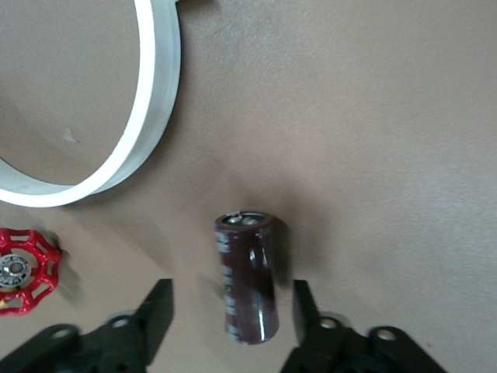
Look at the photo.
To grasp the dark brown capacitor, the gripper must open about 2.4 cm.
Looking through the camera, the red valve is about 18.0 cm away.
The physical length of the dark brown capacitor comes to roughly 6.7 cm.
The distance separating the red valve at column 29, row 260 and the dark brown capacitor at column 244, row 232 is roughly 13.8 cm.
